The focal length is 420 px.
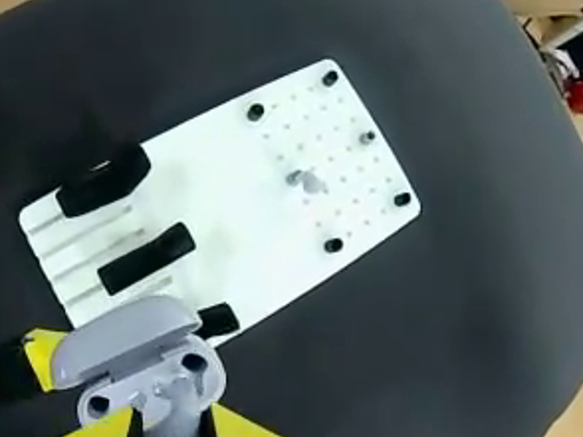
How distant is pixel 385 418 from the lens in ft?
1.094

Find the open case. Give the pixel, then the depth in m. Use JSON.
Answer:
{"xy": [141, 362], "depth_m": 0.117}

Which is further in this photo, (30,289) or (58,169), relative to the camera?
(58,169)

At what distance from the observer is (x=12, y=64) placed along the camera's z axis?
0.914 feet

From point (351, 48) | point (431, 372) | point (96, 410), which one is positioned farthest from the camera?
point (351, 48)

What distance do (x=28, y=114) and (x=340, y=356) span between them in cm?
31.8

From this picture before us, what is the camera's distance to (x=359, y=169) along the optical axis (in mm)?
353

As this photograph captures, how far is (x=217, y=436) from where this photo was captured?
8.5 cm

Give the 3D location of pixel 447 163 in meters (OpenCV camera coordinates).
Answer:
(0.155, -0.055, 0.393)

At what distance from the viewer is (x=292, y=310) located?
1.043 ft

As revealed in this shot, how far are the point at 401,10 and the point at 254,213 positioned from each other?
0.292 metres

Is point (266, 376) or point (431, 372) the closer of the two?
point (266, 376)

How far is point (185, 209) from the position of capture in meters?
0.299

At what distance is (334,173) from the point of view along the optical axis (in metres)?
0.344

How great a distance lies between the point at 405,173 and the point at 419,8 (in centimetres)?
21.1

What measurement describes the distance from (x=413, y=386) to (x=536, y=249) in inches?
8.73

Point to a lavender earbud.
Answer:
(167, 432)

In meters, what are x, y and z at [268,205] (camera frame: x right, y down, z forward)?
(-0.017, -0.010, 0.320)

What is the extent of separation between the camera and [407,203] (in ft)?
1.163
